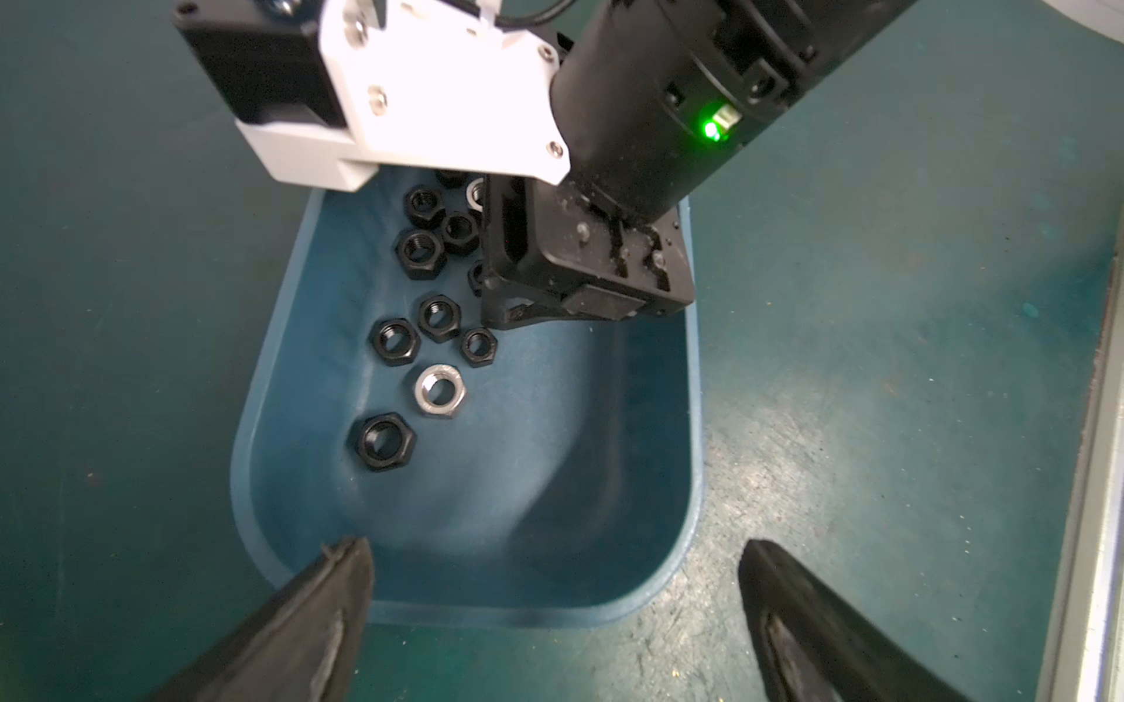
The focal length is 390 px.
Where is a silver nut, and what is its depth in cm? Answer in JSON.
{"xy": [435, 374], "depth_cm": 19.7}
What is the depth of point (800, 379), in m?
0.24
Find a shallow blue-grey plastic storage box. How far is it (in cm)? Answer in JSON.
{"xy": [533, 522], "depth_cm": 18.9}
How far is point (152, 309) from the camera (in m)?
0.19
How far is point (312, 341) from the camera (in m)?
0.16
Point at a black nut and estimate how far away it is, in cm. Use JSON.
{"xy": [439, 313], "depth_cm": 21.3}
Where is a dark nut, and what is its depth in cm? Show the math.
Pixel: (396, 340)
Edge pixels: (390, 320), (401, 365)
Span in pixels = sqrt((401 - 390)^2 + (365 - 320)^2) = 46 px
True span ≈ 2.3 cm
Depth = focal length * true span / span in pixels = 390 * 2.3 / 46 = 19.5 cm
